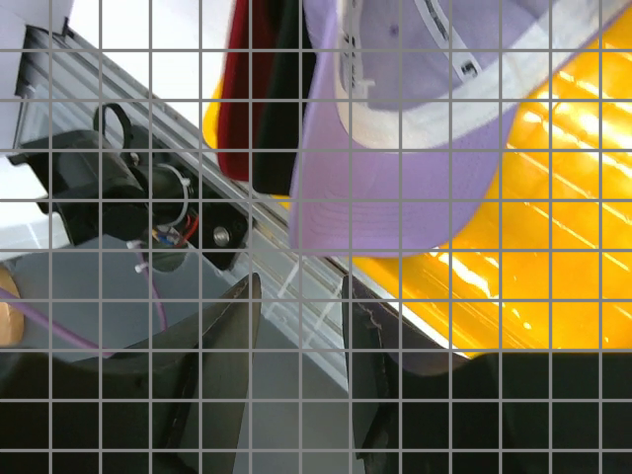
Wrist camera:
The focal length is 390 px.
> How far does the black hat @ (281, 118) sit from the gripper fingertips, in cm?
11.1 centimeters.
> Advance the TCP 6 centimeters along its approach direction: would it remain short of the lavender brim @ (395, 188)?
Yes.
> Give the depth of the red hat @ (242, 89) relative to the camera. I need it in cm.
20.7 centimeters.
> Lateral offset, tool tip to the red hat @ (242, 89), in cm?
3.4 centimeters to the left.
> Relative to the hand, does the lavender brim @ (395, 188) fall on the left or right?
Right.
